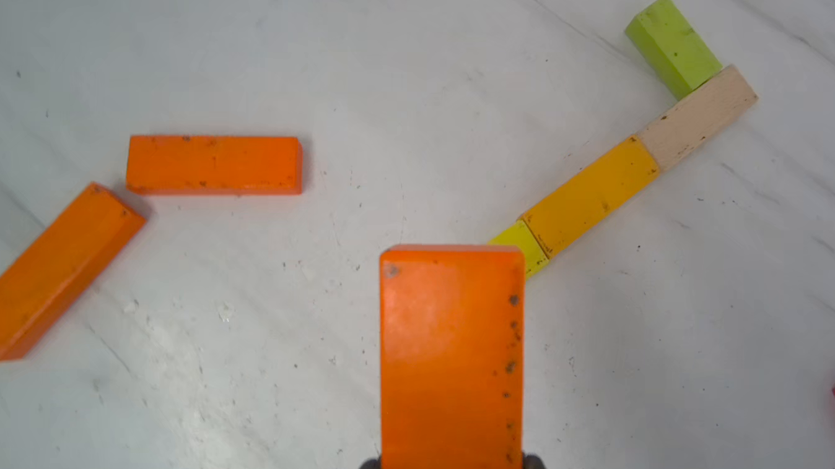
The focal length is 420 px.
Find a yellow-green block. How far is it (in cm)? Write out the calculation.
Position in the image: (662, 34)
Edge pixels: (643, 10), (701, 83)
Apparent size = √((701 − 643)² + (83 − 10)²) = 93 px
Physical size ≈ 5.8 cm
Depth = focal length × physical size / apparent size = 420 × 5.8 / 93 = 26.2 cm
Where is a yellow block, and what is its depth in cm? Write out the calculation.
Position in the image: (612, 179)
Edge pixels: (536, 237), (648, 151)
Apparent size = √((648 − 536)² + (237 − 151)²) = 141 px
Physical size ≈ 8.8 cm
Depth = focal length × physical size / apparent size = 420 × 8.8 / 141 = 26.2 cm
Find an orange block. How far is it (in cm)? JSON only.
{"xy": [67, 256], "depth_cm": 21.1}
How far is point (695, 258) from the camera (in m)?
0.264
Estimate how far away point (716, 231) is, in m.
0.268
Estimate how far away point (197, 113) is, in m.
0.245
